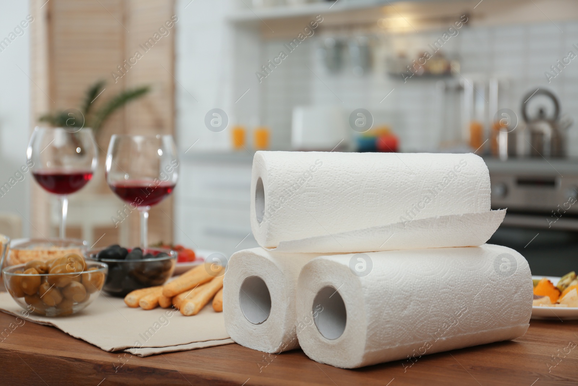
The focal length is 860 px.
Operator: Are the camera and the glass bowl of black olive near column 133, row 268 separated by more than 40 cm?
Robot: Yes
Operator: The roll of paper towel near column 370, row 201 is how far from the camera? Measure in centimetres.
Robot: 85.3 cm or so.
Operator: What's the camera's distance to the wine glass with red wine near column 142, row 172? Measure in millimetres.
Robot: Roughly 1121 mm from the viewpoint.
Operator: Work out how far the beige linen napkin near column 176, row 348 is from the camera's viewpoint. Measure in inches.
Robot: It's roughly 32.6 in from the lens.
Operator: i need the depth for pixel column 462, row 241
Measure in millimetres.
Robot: 875 mm from the camera.
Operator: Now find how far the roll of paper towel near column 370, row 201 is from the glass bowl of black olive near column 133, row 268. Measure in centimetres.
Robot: Estimated: 34.7 cm.
